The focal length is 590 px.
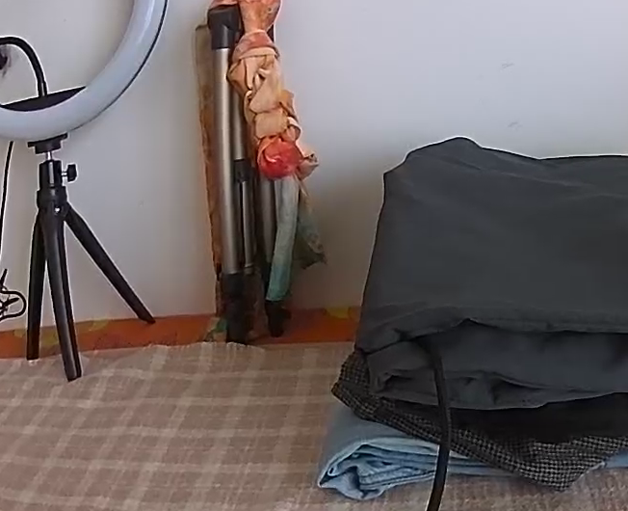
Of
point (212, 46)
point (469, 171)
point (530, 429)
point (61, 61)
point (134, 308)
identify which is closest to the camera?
point (530, 429)

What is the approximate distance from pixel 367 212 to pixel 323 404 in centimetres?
20.7

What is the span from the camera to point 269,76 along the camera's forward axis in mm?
473

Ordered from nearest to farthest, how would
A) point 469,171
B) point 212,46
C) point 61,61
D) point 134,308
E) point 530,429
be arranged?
1. point 530,429
2. point 469,171
3. point 212,46
4. point 61,61
5. point 134,308

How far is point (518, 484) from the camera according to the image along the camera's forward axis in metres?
0.321

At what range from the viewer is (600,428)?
261 millimetres

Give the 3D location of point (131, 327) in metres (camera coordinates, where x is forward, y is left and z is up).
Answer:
(0.636, 0.205, -0.071)

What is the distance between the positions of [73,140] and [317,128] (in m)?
0.262

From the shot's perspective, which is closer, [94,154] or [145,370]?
[145,370]

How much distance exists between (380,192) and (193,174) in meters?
0.187

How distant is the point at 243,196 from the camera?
20.37 inches

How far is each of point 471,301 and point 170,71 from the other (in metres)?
0.409

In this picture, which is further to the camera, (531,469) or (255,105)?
(255,105)

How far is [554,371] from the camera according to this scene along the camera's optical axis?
25.4 cm

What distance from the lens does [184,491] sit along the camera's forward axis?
14.35 inches

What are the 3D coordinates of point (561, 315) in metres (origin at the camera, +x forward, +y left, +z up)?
(0.256, -0.113, -0.027)

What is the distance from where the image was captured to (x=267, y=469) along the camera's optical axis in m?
0.376

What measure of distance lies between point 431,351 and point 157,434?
10.29 inches

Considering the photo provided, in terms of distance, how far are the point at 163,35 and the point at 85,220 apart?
0.210 meters

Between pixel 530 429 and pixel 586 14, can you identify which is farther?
pixel 586 14

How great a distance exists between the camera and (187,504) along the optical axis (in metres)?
0.351

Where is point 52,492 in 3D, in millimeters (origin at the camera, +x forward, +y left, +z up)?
(378, 200, -156)

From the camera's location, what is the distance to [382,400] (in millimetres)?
347
